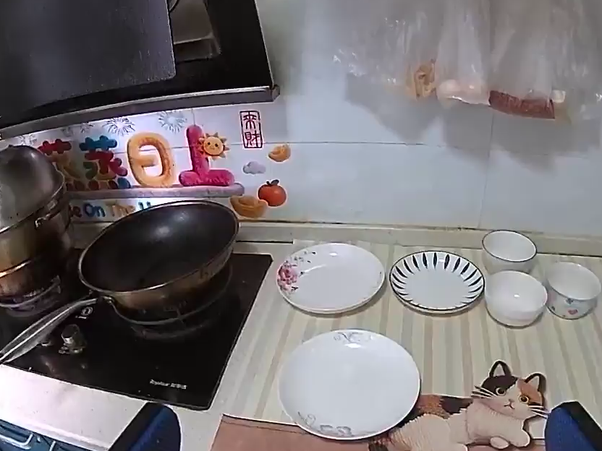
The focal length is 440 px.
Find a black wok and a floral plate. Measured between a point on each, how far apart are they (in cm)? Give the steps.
Black wok: pixel (160, 256), depth ≈ 79.6 cm
Floral plate: pixel (331, 276), depth ≈ 87.0 cm
Offset in the image plane ≈ 33.4 cm
Depth offset = 87.0 - 79.6 = 7.4 cm
Straight-line distance = sqrt(offset in the image plane^2 + depth offset^2) = sqrt(33.4^2 + 7.4^2) = 34.2 cm
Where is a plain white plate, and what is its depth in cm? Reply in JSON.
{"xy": [351, 382], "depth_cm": 65.4}
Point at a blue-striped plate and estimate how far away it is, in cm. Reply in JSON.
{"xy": [438, 282], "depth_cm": 84.3}
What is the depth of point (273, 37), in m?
0.709
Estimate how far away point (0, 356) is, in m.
0.472
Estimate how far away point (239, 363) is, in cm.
69.0
